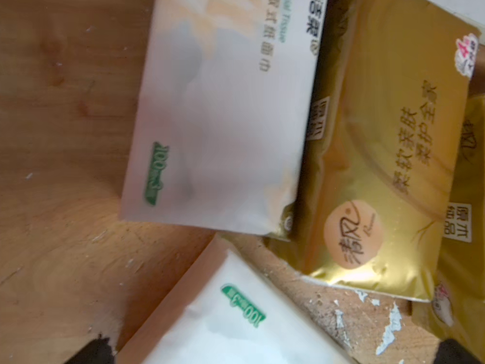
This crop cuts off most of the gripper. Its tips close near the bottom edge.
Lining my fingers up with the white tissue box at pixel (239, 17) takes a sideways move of 1.4 cm to the left.
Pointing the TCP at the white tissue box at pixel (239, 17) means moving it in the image up.
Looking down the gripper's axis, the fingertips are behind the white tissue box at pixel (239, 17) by 11.5 cm.
